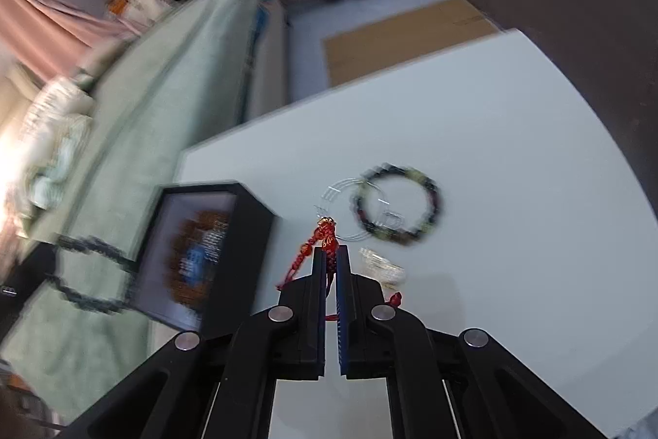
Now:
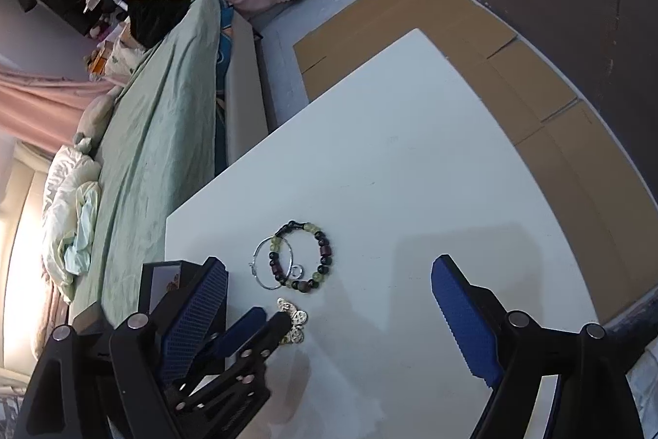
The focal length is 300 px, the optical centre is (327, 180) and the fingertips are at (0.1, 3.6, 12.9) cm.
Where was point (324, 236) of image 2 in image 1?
[433, 184]
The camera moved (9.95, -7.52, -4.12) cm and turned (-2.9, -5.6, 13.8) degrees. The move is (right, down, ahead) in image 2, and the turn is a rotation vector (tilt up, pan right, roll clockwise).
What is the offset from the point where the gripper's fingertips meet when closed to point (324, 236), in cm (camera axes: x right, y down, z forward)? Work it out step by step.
Same point in image 1: (433, 184)
Lens distortion: small
Corrected for the turn = (433, 184) rotated by (2.9, 5.6, -13.8) degrees = (463, 139)
Disparity in x = 463 - 324 = 139 px
Pixels from centre = 463 - 327 = 136 px
Depth = (focal length * move right - pixels from centre * move ahead) / disparity = (300 * 9.95 - 136 * (-4.12)) / 139 = (2985 - (-560.32)) / 139 = 3545.32 / 139 = 25.5 cm
Right of the camera = (x - centre x) * depth / focal length = (324 - 327) * 25.5 / 300 = -0.3 cm
Down from the camera = (y - centre y) * depth / focal length = (236 - 180) * 25.5 / 300 = 4.8 cm
From the fingertips = (right, down, depth) - fingertips = (-0.3, 4.8, 25.5) - (0.1, 3.6, 12.9) = (-0.4, 1.2, 12.6) cm
Between the fingers? no
